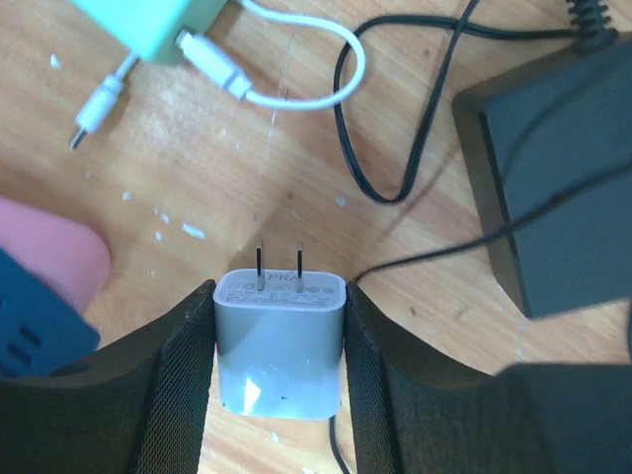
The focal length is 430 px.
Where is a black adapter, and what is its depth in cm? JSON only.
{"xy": [568, 116], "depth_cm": 10.7}
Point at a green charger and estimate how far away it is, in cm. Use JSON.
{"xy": [143, 22], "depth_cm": 10.5}
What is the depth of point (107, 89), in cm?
13.1
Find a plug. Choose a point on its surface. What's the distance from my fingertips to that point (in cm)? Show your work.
Where the fingertips would meet: pixel (281, 290), depth ≈ 14.9 cm
Plug: pixel (279, 306), depth ≈ 12.4 cm
Ahead = object depth - fingertip depth = 12.4 - 14.9 = -2.5 cm
Right of the fingertips ≈ 0.1 cm
Down from the fingertips ≈ 0.2 cm
Distance = √(ahead² + right² + down²) = √((-2.5)² + 0.1² + 0.2²) = 2.5 cm
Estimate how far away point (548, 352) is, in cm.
16.8
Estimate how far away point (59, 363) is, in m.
0.121
